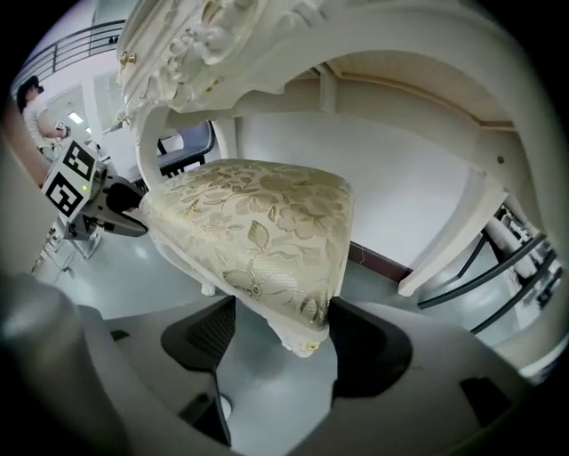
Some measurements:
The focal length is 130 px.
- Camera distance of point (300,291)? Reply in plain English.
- Around 8.9 cm.
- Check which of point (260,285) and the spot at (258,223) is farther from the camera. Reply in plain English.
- The spot at (258,223), by depth.
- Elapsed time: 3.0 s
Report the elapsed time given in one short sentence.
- The elapsed time is 3.0 s.
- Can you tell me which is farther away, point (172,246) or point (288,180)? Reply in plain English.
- Point (288,180).
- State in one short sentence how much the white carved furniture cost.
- I can't tell its price from the photo.
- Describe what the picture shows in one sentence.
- A gripper's black fingers are at the edge of a floral-patterned cushioned seat beneath a white carved table, with another gripper bearing black-and-white markers on the left and a person in the background.
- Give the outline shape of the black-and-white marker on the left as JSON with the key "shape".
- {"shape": "square"}
